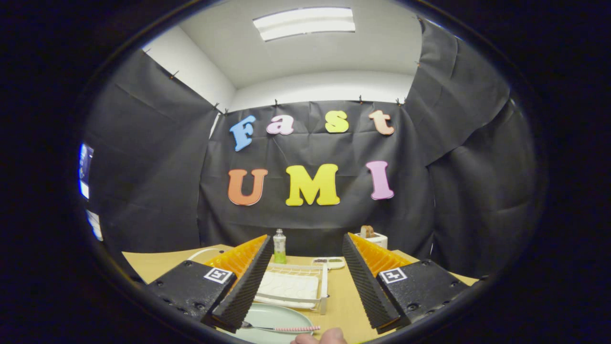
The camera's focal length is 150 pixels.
1. In the actual world, the white dish rack at (291, 286) is how far from the surface at (206, 93), in cm?
about 215 centimetres
2. The white dish rack at (291, 286) — depth, in cm?
about 35 centimetres
3. How far off is the surface at (206, 93) from whoever took this picture, in cm?
about 126 centimetres
4. How far is the surface at (204, 105) from me, looking through this camera, in cm?
about 103 centimetres
5. I'd like to know which is nearer the camera: the surface at (256, 122) or the surface at (400, 219).
the surface at (400, 219)
6. Of the surface at (329, 83) and the surface at (424, 161), which is a longer way from the camera?
the surface at (329, 83)
7. depth of the surface at (222, 80)
Answer in cm.
about 151 centimetres
